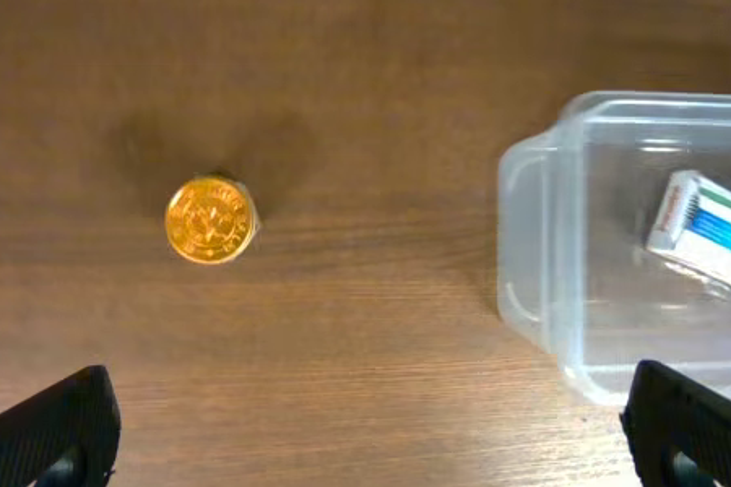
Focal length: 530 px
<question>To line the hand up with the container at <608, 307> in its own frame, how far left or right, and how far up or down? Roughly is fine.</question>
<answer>The sideways and vertical offset from the gripper's axis to the container at <608, 307> is 14 cm to the right and 13 cm down.</answer>
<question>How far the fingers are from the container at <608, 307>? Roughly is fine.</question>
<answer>Something like 28 cm.</answer>
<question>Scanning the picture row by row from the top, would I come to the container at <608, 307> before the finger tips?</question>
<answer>Yes.</answer>
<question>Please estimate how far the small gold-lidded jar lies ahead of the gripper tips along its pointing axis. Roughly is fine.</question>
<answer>Close to 15 cm.</answer>
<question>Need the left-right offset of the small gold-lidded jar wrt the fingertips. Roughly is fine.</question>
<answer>8 cm to the left to line up with the small gold-lidded jar.</answer>
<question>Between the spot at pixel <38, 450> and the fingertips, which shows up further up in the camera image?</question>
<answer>The fingertips are further up in the camera image.</answer>
